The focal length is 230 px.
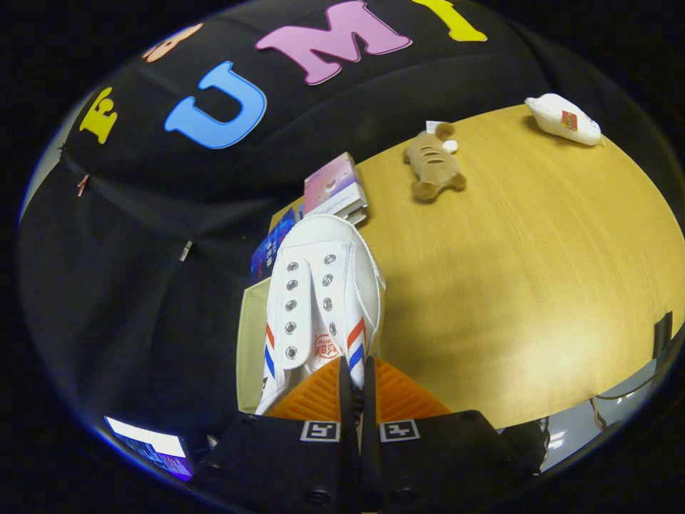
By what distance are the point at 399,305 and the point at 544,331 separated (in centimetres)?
25.5

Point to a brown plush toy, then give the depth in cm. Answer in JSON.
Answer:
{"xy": [434, 165], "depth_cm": 42.2}

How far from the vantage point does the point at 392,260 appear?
45.8cm

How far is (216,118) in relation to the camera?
1.757 ft

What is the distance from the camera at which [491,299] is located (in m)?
0.298

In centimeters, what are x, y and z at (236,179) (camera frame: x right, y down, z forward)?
(-40.8, -33.9, 78.6)

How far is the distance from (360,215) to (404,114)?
436mm

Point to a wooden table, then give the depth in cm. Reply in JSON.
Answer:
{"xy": [525, 285], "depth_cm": 27.1}

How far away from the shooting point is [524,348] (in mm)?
228

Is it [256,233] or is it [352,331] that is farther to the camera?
[256,233]

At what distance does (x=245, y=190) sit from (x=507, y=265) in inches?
35.55

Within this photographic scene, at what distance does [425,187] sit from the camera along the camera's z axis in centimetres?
42.8

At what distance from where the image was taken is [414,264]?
423 mm

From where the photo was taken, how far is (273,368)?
0.420 feet

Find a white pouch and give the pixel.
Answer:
(563,119)

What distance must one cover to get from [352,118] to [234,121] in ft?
1.229

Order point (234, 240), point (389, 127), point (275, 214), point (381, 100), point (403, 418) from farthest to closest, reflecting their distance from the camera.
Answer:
point (234, 240) → point (275, 214) → point (389, 127) → point (381, 100) → point (403, 418)

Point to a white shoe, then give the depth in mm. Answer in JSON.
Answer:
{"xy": [323, 300], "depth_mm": 149}

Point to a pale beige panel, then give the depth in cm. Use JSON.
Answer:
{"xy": [252, 343], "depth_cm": 38.1}

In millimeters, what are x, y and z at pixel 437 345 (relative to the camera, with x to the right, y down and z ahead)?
(146, 157, 318)

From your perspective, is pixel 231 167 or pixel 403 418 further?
pixel 231 167

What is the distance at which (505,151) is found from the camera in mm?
395
